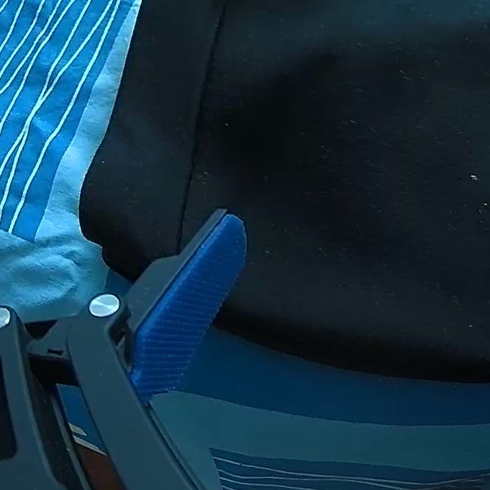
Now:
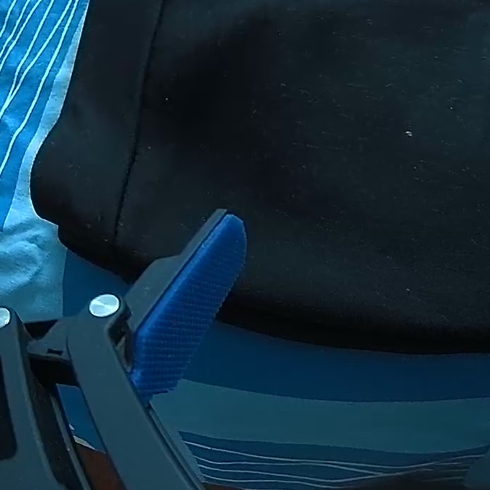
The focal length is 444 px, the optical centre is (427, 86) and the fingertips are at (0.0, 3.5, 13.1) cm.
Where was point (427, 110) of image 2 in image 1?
out of view
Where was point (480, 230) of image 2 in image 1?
out of view
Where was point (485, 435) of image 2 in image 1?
out of view
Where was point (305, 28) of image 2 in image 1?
[373, 65]
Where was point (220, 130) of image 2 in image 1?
[285, 163]
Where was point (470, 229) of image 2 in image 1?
out of view
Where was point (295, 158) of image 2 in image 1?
[365, 199]
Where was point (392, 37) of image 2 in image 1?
[457, 79]
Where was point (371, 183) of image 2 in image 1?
[437, 225]
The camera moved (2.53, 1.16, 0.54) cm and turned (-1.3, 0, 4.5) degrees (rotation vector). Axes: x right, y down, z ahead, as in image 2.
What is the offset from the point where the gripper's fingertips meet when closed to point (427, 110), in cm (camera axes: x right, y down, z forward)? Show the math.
Match in image 1: out of view, so can't triangulate
Depth by eye ≈ 16.0 cm
Right of the camera = (x − centre x) × depth / focal length = (427 − 427) × 16.0 / 444 = 0.0 cm
Down from the camera = (y − centre y) × depth / focal length = (110 − 86) × 16.0 / 444 = 0.9 cm
Offset = (right, down, depth) − fingertips = (0.0, 0.9, 16.0) − (0.0, 3.5, 13.1) = (0.0, -2.6, 2.9) cm
Would closing now pinch that exact spot? no
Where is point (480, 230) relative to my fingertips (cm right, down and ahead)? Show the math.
Match in image 1: out of view, so can't triangulate
Depth by eye ≈ 14.0 cm
Right of the camera ≈ 1.8 cm
Down from the camera ≈ 4.8 cm
Offset = (right, down, depth) − fingertips = (1.8, 4.8, 14.0) − (0.0, 3.5, 13.1) = (1.8, 1.3, 0.9) cm
Would closing now pinch that exact spot? maybe
